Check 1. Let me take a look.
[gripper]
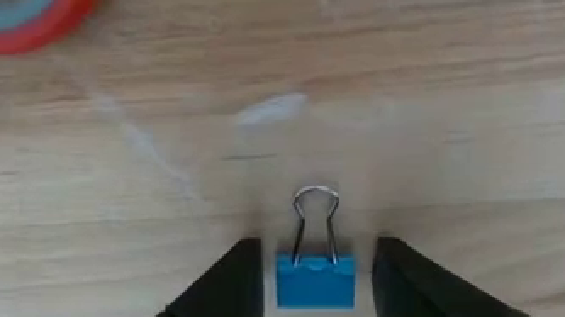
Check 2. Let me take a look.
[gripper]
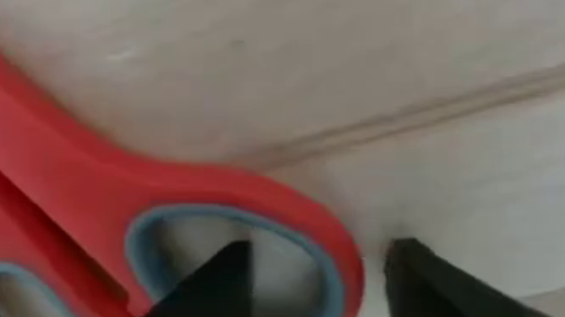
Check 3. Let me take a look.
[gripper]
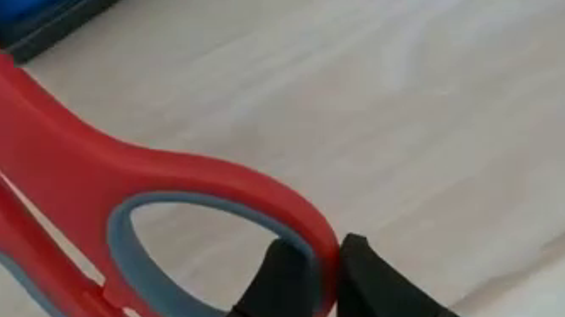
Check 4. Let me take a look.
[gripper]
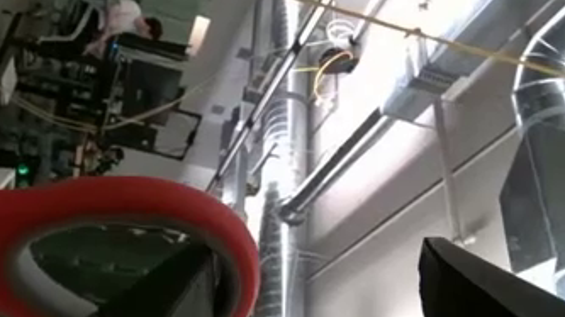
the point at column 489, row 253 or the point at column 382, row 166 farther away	The point at column 382, row 166
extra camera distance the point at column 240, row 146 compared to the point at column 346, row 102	0.881 m
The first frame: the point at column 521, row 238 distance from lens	0.106 m
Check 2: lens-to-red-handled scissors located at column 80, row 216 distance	0.092 m
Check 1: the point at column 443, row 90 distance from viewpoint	0.094 m
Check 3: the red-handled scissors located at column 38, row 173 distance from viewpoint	0.099 m
